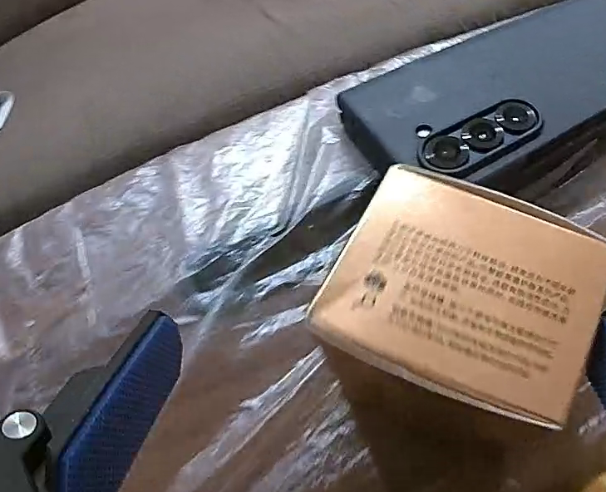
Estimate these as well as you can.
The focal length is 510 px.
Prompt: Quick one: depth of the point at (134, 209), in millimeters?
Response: About 202 millimeters.

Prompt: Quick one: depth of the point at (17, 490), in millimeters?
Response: About 61 millimeters.

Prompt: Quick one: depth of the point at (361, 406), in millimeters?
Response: About 148 millimeters.

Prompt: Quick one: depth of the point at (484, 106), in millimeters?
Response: About 176 millimeters.

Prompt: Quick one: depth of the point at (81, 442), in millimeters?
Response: About 76 millimeters.

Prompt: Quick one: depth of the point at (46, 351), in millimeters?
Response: About 176 millimeters.

